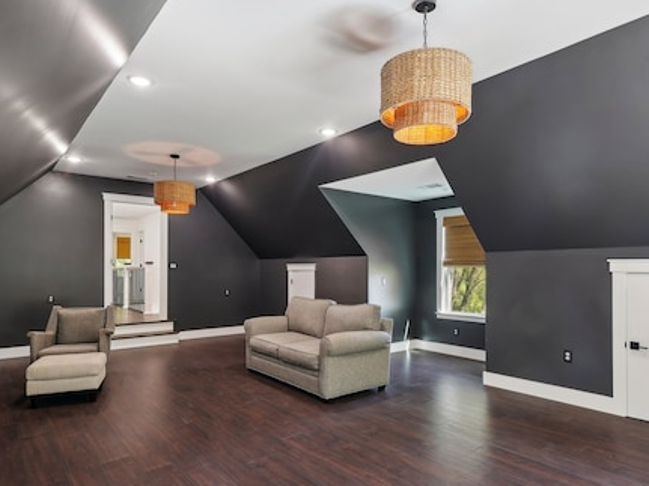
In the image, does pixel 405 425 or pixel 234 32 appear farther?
pixel 405 425

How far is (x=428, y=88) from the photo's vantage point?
2118 millimetres

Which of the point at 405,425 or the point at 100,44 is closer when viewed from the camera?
the point at 100,44

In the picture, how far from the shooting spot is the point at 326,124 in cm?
465

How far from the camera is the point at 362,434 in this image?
3.37m

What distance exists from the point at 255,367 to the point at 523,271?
3375 mm

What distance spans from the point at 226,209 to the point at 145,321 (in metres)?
2.53

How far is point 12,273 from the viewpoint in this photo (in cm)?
647

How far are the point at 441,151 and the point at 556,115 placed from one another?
45.2 inches

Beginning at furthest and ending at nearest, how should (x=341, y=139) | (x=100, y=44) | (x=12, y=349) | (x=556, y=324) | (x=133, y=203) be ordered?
(x=133, y=203) → (x=12, y=349) → (x=341, y=139) → (x=556, y=324) → (x=100, y=44)

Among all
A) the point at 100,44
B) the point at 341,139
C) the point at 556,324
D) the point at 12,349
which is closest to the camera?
the point at 100,44

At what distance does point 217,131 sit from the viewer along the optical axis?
16.2 feet

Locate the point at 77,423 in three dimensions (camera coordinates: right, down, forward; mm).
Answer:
(-2093, 1543, 3630)

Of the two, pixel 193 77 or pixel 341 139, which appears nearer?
pixel 193 77

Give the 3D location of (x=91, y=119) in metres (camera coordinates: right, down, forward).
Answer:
(-2.40, -1.26, 4.57)

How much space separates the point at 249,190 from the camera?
7215mm

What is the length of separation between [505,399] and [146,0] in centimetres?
446

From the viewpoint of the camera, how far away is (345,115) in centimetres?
438

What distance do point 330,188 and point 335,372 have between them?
2.82m

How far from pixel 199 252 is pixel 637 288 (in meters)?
6.96

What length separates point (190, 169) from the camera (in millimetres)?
6782

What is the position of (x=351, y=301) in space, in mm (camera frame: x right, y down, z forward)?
(445, 952, 6790)

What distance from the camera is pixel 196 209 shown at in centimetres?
834
